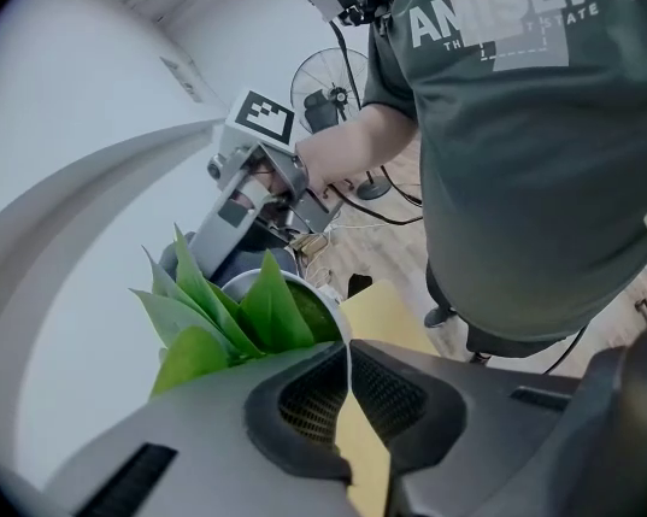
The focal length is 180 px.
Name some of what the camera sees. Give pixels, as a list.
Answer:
- leaves (219, 309)

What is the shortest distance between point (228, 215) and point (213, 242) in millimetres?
23

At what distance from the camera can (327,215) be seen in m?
0.193

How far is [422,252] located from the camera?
1.243 metres

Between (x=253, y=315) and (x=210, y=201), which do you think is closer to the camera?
(x=253, y=315)

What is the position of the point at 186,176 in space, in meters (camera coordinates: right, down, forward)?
(-0.799, -0.458, 0.875)

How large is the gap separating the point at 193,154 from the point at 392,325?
153.7 centimetres

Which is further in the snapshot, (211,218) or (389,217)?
(389,217)

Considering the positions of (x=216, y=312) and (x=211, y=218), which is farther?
(x=211, y=218)

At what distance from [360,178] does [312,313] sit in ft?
7.723

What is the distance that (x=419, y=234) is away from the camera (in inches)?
52.39

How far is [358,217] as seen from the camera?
71.44 inches

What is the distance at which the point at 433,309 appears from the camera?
0.994 m

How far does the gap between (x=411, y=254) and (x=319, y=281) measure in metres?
0.819

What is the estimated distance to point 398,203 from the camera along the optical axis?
163.9 cm

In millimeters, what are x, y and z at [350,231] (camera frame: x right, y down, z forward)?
(259, -263, 1759)

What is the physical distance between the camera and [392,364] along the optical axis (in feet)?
0.234

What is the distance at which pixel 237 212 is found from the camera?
0.130 metres
